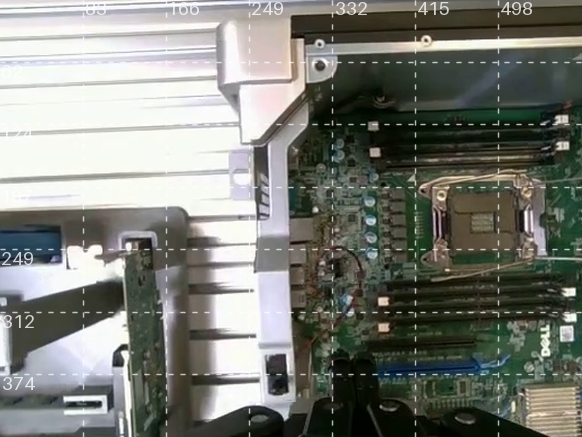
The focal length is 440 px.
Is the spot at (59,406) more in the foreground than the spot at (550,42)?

No

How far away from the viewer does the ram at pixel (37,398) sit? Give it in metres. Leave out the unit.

0.365

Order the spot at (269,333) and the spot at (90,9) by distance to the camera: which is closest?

spot at (269,333)

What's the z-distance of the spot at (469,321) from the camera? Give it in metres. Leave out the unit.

0.349

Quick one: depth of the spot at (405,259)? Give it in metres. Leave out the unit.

0.348

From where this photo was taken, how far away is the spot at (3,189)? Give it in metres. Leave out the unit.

0.391

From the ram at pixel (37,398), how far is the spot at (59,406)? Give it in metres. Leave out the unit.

0.030

